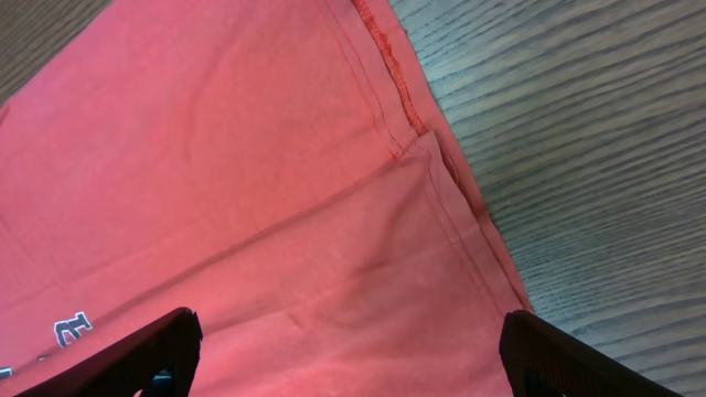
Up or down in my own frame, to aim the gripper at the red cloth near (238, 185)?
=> down
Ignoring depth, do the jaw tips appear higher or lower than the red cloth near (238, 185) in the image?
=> lower
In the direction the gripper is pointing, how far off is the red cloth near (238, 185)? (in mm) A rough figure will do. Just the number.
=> 156
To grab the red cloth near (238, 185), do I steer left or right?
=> left
